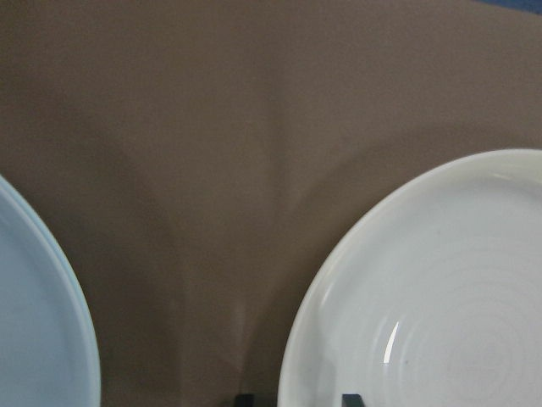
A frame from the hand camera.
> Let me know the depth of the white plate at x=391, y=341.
Roughly 5.9 inches from the viewpoint.
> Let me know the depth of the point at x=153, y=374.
Roughly 5.7 inches from the viewpoint.
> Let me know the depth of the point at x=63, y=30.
Roughly 5.1 inches from the viewpoint.
